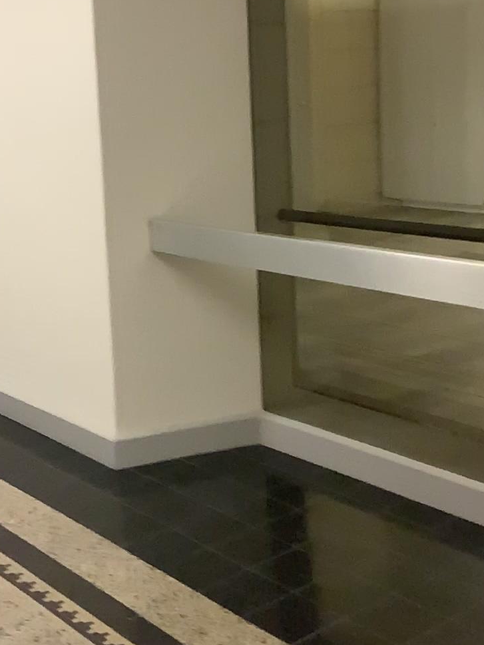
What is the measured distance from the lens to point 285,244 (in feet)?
11.4

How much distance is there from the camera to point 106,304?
4.07m

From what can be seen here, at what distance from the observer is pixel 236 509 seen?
147 inches

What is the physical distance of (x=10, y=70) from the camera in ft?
14.6

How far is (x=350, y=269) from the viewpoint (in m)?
3.28

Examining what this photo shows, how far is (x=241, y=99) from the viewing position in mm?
4099

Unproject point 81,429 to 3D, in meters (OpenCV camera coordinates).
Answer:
(-0.66, 0.43, 4.38)

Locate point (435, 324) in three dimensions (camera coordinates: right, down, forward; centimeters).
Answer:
(80, 1, 446)

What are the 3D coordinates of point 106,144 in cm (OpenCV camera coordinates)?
(-51, -67, 396)

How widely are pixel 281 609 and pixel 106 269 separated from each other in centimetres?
153

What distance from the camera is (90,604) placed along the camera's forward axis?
10.2 feet

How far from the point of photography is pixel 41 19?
409cm

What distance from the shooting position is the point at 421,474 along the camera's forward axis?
3731 mm

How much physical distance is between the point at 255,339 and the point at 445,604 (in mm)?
1592
